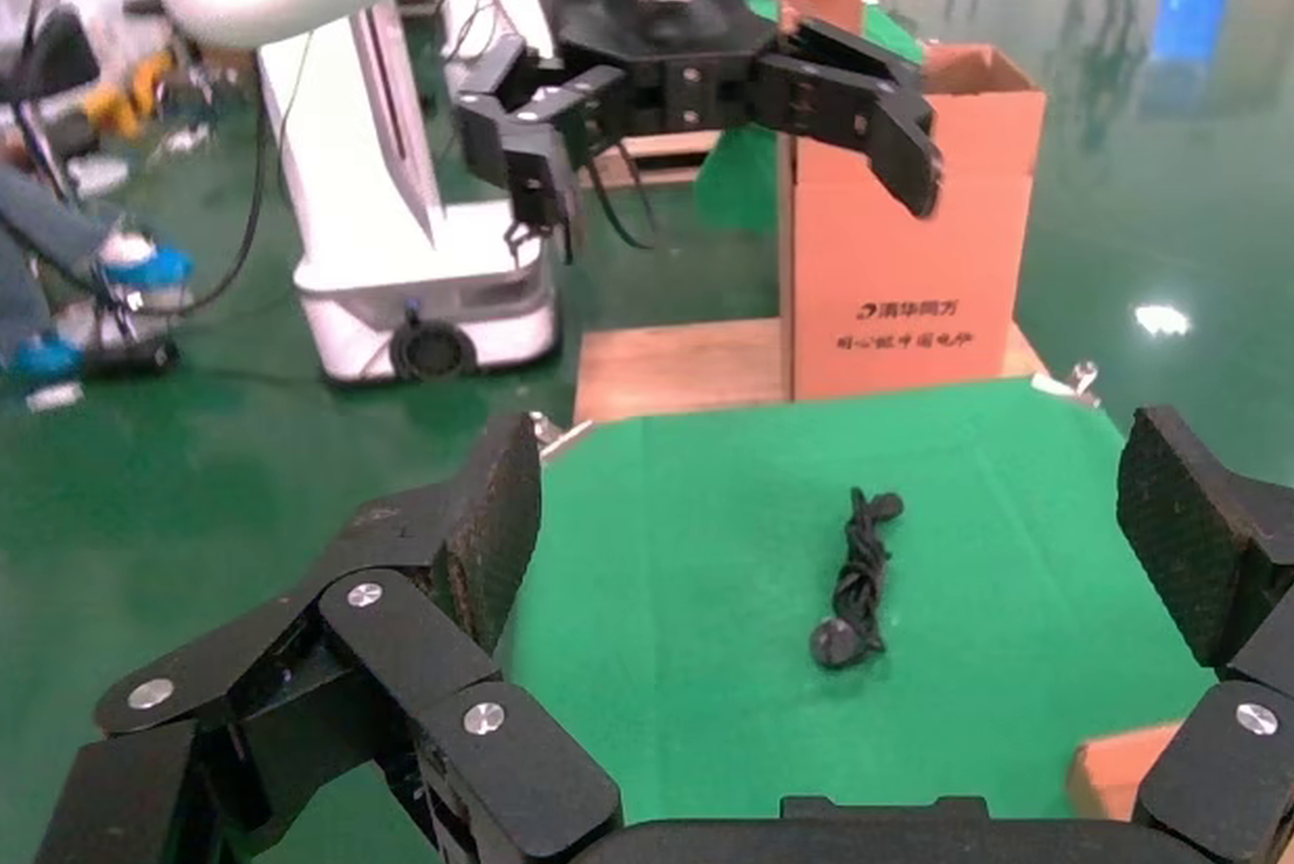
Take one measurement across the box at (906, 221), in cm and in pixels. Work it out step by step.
Physical size ~ 39.8 cm
Edges: (784, 221), (1025, 221)
Size in pixels = 1025 - 784 = 241 px
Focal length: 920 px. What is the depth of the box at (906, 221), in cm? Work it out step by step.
Distance = focal length * physical size / size in pixels = 920 * 39.8 / 241 = 151.9 cm
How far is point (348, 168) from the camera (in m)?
2.010
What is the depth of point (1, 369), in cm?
226.4
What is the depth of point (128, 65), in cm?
390.7
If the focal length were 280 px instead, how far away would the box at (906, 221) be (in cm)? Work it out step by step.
Distance = focal length * physical size / size in pixels = 280 * 39.8 / 241 = 46.2 cm
